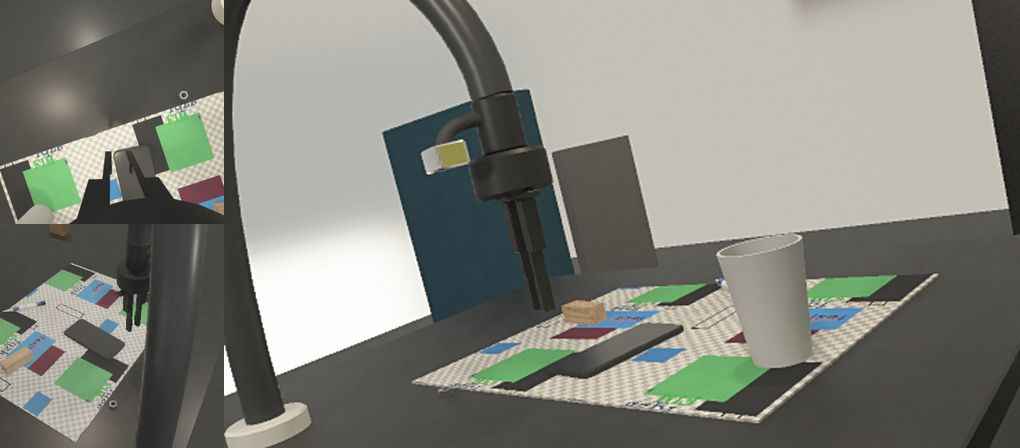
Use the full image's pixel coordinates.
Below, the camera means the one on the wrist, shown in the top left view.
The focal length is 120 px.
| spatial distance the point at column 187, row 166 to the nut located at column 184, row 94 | 15.0 cm |
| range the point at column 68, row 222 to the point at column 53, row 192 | 7.2 cm |
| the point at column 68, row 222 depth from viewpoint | 25.2 cm |
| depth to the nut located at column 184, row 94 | 24.5 cm |
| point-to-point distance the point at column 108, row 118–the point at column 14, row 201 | 26.8 cm |
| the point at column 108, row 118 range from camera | 25.0 cm |
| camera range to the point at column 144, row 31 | 24.7 cm |
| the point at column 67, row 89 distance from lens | 25.0 cm |
